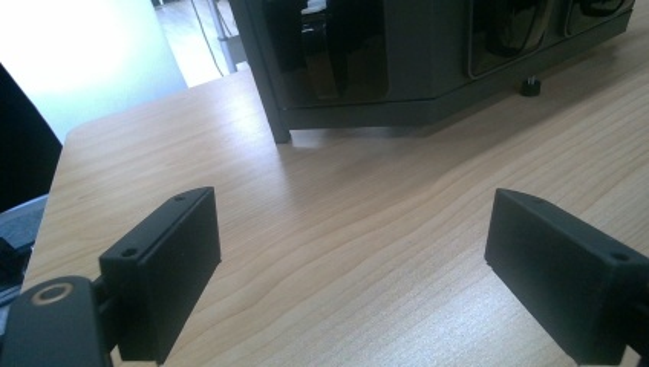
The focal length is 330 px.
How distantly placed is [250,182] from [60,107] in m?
1.736

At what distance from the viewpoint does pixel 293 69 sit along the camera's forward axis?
0.227 m

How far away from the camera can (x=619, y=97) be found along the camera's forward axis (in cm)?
24.4

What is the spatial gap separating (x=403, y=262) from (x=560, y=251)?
90mm

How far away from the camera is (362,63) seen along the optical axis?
21.2 centimetres

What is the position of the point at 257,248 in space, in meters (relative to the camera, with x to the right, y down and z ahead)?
(-0.036, 0.035, 0.182)

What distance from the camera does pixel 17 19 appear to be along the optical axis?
4.260 feet

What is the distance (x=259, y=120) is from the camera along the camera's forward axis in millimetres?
331

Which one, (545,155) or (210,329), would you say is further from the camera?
(545,155)

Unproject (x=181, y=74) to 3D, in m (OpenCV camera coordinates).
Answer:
(-0.748, -0.577, 1.733)

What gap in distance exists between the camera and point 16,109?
3.524 feet

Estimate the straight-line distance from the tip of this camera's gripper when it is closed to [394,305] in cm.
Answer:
5.4

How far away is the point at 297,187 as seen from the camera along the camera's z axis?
22.3 centimetres

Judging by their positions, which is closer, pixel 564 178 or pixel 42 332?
pixel 42 332

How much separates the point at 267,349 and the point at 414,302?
2.50 inches

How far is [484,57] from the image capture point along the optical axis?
8.88 inches

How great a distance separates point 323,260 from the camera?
0.548 feet

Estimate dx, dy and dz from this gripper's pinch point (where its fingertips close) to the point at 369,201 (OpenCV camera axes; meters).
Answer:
(0.017, 0.003, 0.085)

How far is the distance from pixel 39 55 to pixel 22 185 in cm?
61.3

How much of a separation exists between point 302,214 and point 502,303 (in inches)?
4.40

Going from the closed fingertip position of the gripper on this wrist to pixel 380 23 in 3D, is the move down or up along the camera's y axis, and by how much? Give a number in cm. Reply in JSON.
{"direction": "up", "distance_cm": 10.3}

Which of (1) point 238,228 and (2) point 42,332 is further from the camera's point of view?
(1) point 238,228

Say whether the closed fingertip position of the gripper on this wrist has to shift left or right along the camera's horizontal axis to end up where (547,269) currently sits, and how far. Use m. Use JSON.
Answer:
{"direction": "right", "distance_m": 0.041}

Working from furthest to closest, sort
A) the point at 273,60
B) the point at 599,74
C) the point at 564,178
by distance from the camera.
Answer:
the point at 599,74 → the point at 273,60 → the point at 564,178

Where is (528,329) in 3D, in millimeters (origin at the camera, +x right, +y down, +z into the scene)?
(76, 54, 122)

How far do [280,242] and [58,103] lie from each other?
70.82 inches

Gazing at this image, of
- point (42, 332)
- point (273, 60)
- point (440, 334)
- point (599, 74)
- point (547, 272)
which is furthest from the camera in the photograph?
point (599, 74)
